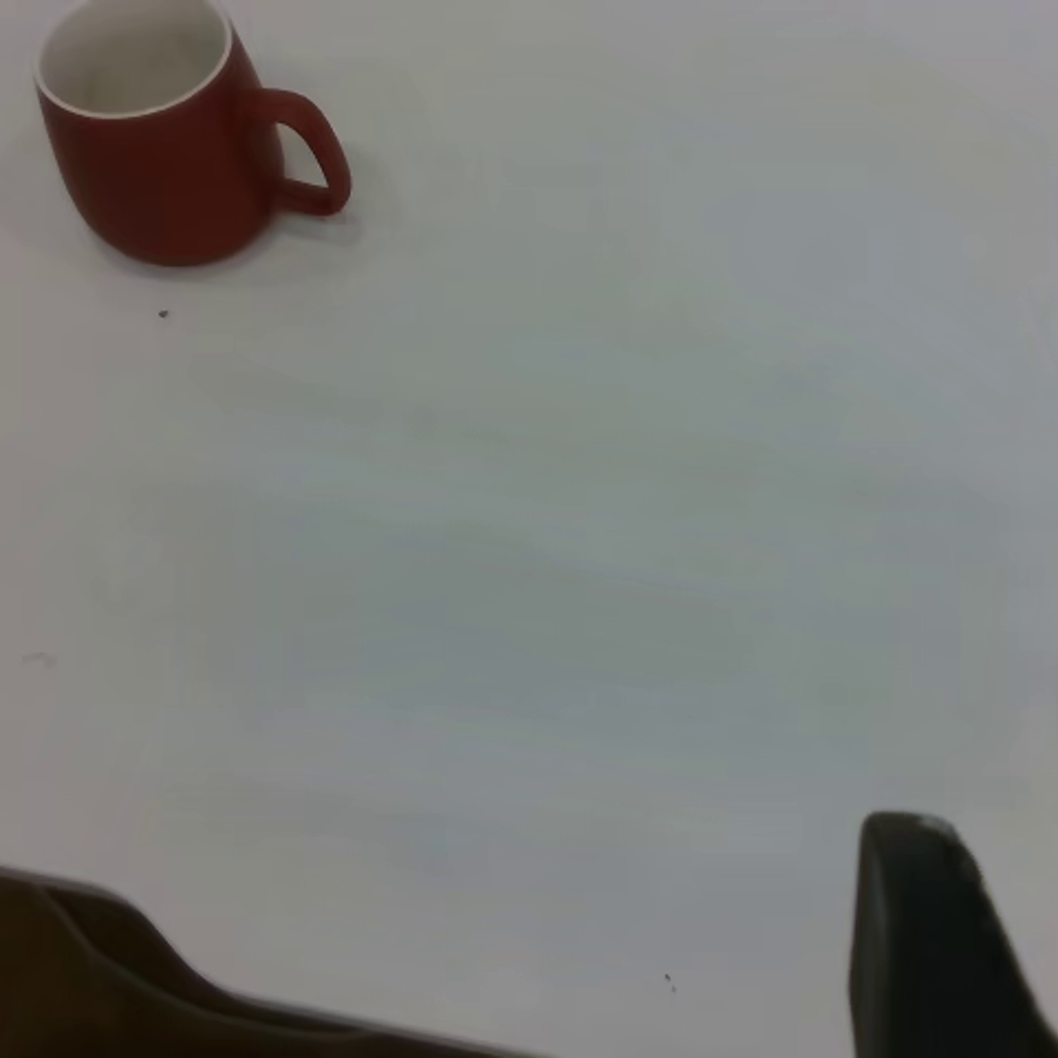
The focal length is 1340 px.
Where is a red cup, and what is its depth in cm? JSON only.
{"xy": [157, 133], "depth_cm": 53.0}
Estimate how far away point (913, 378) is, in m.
0.558
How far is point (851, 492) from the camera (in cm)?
53.2
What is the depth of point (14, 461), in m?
0.550
